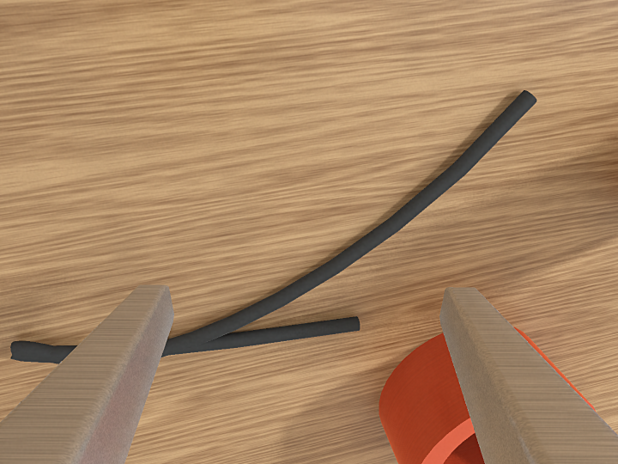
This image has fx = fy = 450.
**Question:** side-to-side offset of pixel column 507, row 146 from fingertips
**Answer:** right: 8.5 centimeters

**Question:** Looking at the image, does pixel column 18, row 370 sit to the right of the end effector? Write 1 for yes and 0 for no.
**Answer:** 0

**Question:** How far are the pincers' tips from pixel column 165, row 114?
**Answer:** 9.3 centimeters

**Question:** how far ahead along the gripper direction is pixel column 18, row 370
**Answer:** 5.4 centimeters

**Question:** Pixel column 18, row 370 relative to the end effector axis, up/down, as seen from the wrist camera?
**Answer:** down: 8.4 centimeters

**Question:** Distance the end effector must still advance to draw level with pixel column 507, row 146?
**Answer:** 10.4 centimeters

